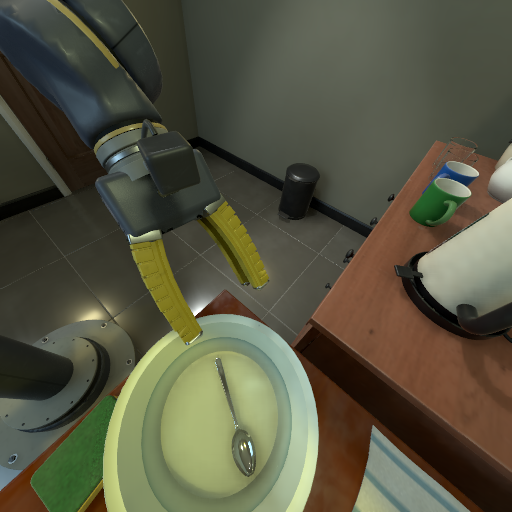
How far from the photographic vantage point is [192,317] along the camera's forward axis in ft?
0.636

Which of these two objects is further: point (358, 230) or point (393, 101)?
point (358, 230)

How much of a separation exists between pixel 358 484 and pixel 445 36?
1547 mm

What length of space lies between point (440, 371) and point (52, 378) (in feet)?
3.695

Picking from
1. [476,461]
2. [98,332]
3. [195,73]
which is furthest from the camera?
[195,73]

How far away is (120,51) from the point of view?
0.466 ft

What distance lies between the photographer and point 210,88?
5.992 ft

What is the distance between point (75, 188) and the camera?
169.4 cm

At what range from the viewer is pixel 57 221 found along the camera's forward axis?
1489 mm

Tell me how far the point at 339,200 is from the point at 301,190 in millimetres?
369

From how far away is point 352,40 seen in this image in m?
1.073

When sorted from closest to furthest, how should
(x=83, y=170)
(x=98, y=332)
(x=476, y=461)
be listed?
(x=476, y=461) < (x=98, y=332) < (x=83, y=170)

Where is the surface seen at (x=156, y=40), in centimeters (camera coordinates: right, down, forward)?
(-76.1, -164.8, 156.4)

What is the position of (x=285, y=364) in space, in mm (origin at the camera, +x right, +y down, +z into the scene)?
(40, 147, 278)

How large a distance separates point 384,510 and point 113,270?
1487 millimetres

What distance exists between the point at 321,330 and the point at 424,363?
0.527ft

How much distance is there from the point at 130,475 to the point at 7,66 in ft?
6.652

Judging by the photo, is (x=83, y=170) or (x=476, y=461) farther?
(x=83, y=170)

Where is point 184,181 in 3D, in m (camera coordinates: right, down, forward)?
(-0.039, -0.041, 0.113)

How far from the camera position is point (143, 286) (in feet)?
4.039

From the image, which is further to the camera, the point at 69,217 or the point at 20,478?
the point at 69,217

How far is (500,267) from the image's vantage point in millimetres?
280

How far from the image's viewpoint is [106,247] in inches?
54.47
